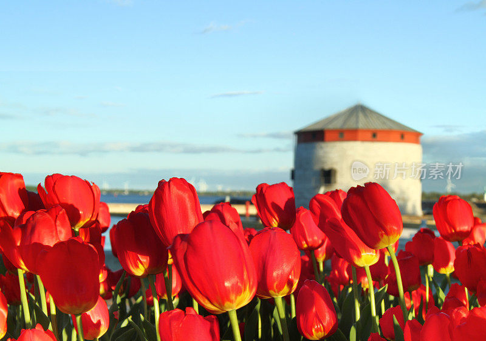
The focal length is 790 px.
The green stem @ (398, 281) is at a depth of 68.6 cm.
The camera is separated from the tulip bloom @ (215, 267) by 66.3 cm.
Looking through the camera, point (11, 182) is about 70.7 cm away.
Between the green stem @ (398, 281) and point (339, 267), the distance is 7.9 cm.
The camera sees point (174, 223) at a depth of 67.6 cm.
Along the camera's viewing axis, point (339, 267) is 75.2 cm out.
